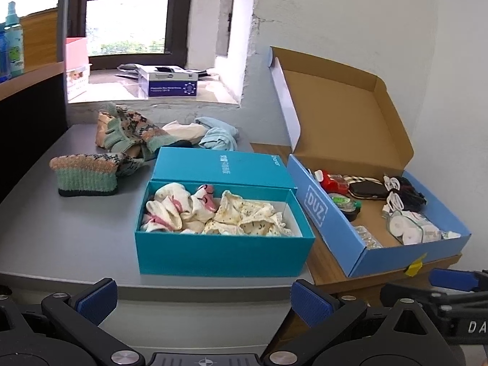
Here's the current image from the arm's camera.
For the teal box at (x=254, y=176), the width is 16.3cm.
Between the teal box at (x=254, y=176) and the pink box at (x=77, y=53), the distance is 60.1cm.
